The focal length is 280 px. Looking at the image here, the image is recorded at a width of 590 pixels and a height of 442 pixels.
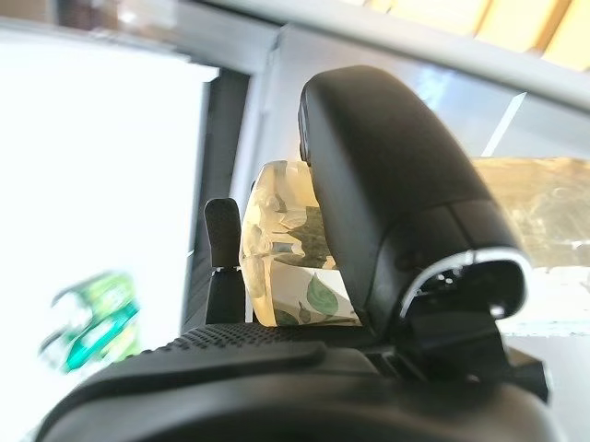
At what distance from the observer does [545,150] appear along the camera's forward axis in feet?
0.875

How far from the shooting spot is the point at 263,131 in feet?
1.246

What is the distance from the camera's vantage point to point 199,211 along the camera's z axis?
538mm
